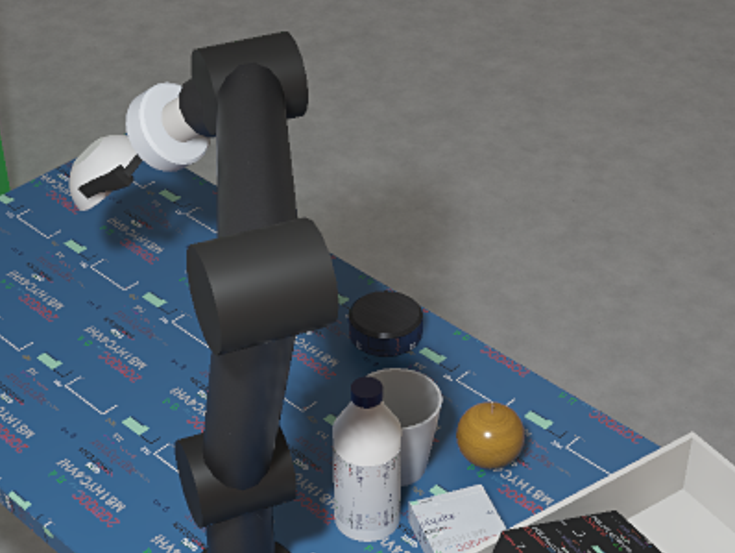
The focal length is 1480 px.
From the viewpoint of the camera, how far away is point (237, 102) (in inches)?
49.18

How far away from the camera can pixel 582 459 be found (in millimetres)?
1552

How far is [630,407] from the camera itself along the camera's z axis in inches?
113.98

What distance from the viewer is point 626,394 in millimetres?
2925

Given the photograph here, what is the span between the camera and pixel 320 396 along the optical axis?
1630 millimetres

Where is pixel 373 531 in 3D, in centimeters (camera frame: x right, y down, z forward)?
(0.6, 25.0, 145.5)

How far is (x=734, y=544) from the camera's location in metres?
1.455

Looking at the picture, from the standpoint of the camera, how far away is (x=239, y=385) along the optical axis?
1109 mm

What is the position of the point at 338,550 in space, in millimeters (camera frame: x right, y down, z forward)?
(-28, 268, 1454)

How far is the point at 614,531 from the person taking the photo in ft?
4.517

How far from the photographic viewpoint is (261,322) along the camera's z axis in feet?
3.323
